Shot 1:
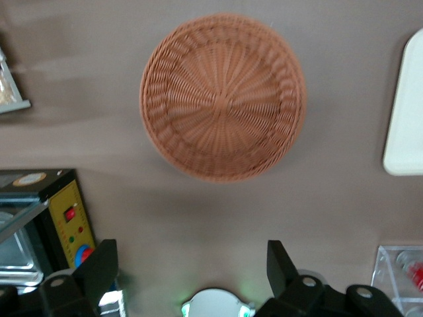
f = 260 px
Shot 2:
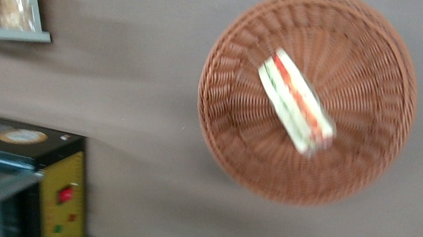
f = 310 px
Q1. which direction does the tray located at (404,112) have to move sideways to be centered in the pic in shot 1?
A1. Left.

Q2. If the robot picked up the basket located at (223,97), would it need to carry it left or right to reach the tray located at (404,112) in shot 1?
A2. Right.

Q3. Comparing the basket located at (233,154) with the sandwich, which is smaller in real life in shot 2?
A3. The sandwich.

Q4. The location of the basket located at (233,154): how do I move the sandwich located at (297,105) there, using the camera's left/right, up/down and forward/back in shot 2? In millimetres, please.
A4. 83mm left / 58mm down / 100mm forward.

